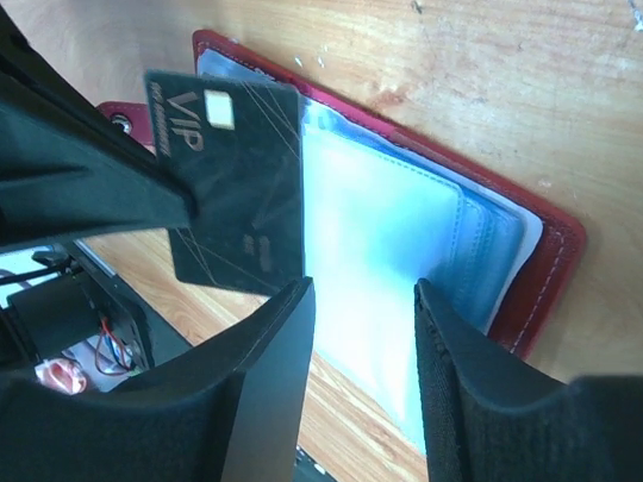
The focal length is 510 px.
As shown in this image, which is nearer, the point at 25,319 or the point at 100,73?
the point at 100,73

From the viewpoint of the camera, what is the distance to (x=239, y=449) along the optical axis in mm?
78

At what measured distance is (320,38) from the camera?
0.492 feet

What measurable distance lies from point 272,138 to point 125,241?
0.25m

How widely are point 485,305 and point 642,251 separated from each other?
43 millimetres

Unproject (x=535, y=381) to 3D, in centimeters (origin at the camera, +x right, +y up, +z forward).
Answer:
(3.2, -2.1, 7.4)

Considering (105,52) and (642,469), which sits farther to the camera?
(105,52)

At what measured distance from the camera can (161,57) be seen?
0.23 metres

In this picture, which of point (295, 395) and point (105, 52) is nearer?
point (295, 395)

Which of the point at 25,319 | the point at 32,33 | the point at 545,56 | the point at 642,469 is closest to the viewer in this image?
the point at 642,469

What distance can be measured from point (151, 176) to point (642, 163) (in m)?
0.15

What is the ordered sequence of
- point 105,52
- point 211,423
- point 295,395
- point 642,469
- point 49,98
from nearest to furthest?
point 642,469 → point 211,423 → point 295,395 → point 49,98 → point 105,52

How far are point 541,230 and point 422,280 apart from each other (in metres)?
0.04

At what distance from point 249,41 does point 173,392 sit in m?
0.14

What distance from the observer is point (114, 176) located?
0.601ft

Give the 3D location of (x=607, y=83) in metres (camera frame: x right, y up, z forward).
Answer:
(0.056, 0.031, 0.093)

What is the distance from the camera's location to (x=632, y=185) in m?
0.10

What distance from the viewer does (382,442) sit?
21.5cm

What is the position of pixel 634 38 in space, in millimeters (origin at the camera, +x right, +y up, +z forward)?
(58, 37, 87)

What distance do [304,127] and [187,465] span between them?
0.390 feet

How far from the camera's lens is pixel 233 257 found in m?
0.20

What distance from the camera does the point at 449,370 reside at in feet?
0.27

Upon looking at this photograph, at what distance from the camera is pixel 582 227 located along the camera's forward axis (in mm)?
109
